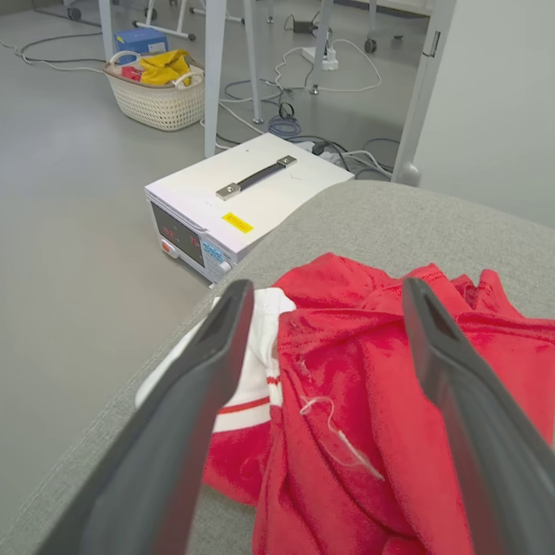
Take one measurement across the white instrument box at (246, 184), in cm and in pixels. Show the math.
Real span ≈ 37.1 cm
Opposite edges: (161, 250), (297, 145)
Span in the image = √((297 − 161)² + (250 − 145)²) = 172 px
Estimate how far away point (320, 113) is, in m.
1.39
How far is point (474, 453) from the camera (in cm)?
6.3
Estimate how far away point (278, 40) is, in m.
1.97
